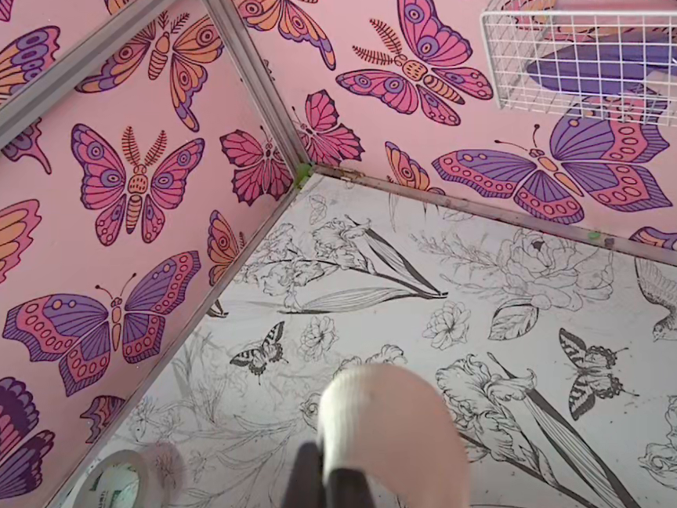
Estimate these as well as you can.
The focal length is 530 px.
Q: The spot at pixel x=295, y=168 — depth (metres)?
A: 0.997 metres
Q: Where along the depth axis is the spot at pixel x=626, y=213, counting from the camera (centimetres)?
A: 66.2 centimetres
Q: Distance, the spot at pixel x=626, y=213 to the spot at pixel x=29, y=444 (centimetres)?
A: 83.4 centimetres
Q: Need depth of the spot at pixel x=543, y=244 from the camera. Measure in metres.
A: 0.707 metres
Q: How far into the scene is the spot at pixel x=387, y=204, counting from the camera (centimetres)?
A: 84.7 centimetres
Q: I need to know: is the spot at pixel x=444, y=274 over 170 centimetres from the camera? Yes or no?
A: no
